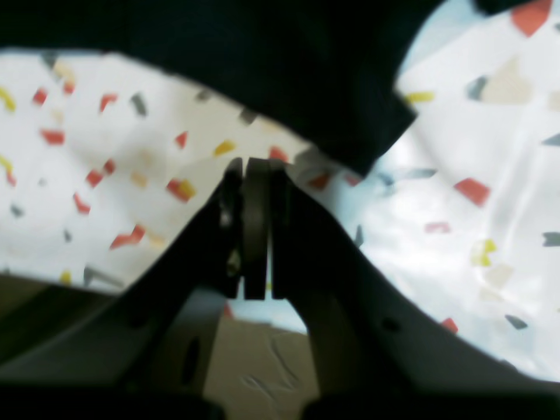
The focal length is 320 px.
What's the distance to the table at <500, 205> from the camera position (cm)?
12.2 cm

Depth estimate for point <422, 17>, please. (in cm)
10.5 cm

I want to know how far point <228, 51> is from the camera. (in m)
0.119 m

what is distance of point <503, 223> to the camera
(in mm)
124 mm

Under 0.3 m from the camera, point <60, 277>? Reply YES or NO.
YES

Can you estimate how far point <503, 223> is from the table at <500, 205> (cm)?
0.8 cm

